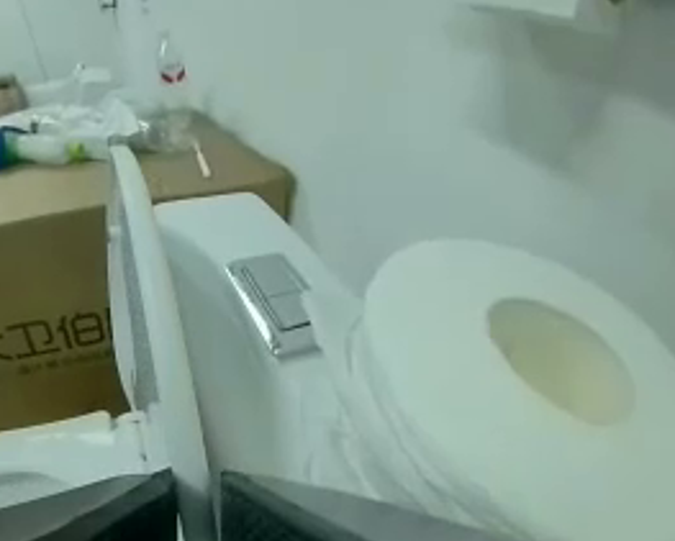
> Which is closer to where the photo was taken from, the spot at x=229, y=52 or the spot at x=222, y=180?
the spot at x=222, y=180
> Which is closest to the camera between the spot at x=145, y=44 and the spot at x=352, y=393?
the spot at x=352, y=393
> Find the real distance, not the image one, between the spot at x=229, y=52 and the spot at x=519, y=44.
64.1 cm
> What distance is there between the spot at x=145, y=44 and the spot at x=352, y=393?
190.5 cm
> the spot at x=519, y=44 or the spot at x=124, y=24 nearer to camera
the spot at x=519, y=44
